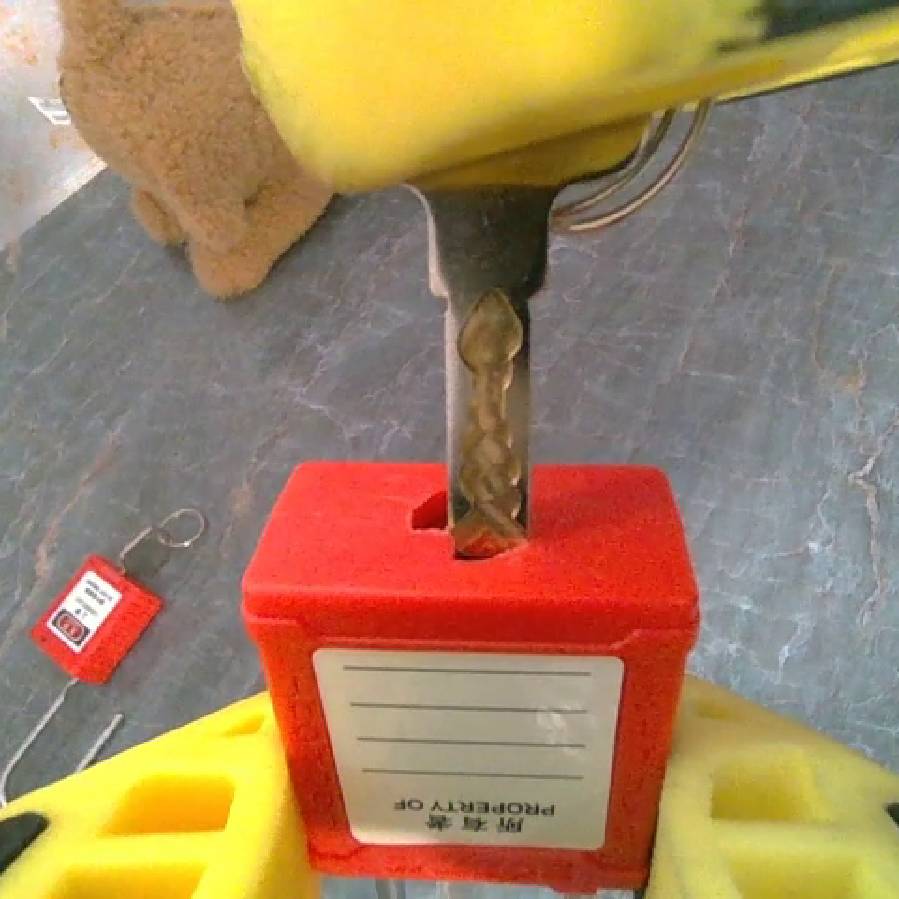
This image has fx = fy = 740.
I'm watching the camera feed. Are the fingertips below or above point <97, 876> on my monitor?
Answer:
above
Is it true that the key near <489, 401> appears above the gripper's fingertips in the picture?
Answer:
yes
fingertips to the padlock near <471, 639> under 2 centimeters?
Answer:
no
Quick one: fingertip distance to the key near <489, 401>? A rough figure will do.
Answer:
2 inches
